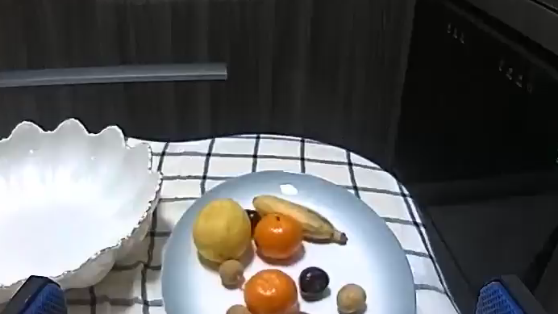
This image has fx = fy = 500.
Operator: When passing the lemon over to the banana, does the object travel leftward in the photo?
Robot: no
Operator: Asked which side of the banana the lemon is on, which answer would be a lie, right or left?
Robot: right
